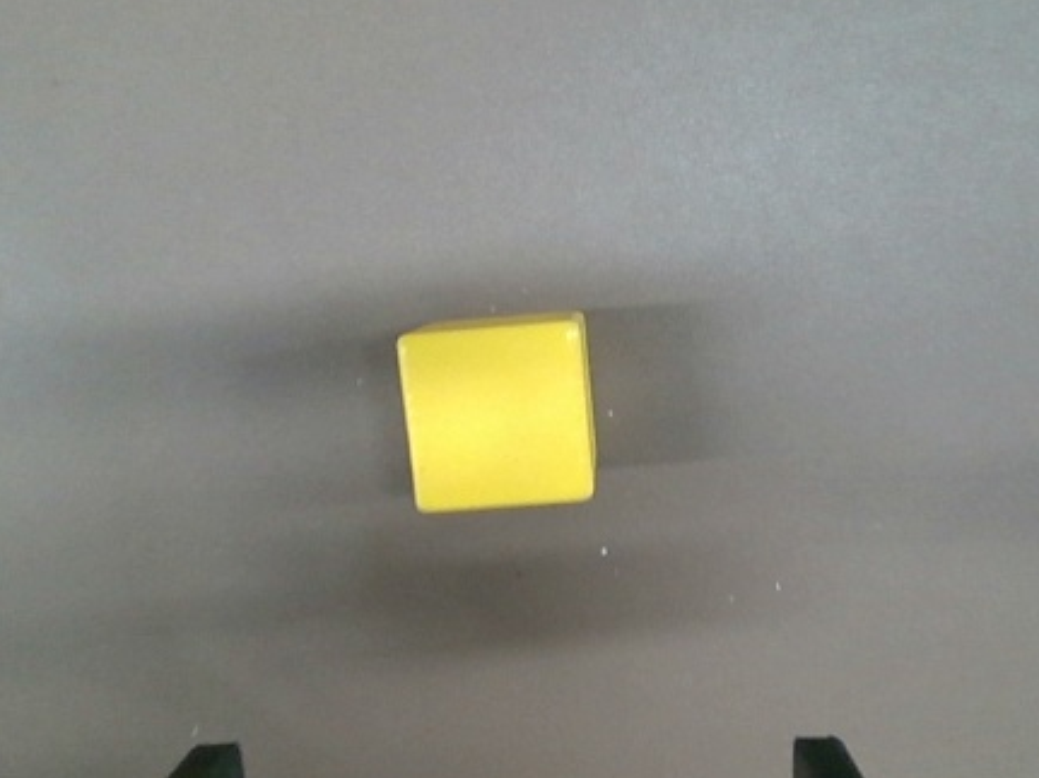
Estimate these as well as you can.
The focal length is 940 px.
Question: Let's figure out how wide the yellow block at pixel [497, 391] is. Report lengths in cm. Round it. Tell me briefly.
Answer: Approximately 5cm.

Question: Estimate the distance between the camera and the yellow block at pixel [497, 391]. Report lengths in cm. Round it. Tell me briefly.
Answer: Somewhere near 27cm.

